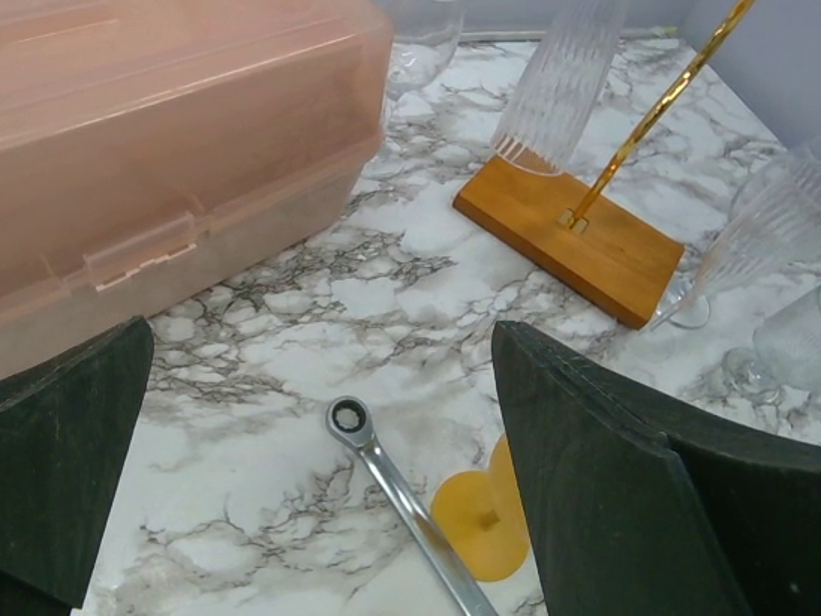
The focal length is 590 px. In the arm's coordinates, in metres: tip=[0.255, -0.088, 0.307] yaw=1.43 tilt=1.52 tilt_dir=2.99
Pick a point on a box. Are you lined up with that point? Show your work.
Box: pixel (125, 102)
Spot straight below the gripper: (249, 558)
Gap right in the image: about -0.096 m
Gap up in the image: about 0.173 m
Image right, in the arm's axes = (cos(yaw), sin(yaw)) = (cos(1.43), sin(1.43)) = (0.140, 0.990)
Image up, in the arm's axes = (-sin(yaw), cos(yaw)) = (-0.990, 0.140)
Move = gap right * image right + gap up * image up = -0.096 * (0.140, 0.990) + 0.173 * (-0.990, 0.140) = (-0.185, -0.071) m
Target = tip + move = (0.255, -0.088) + (-0.185, -0.071) = (0.070, -0.159) m
Length of the move = sqrt((-0.185)^2 + (-0.071)^2) = 0.198 m
Lined up (within 0.02 m)? 0.198 >= 0.02, so no
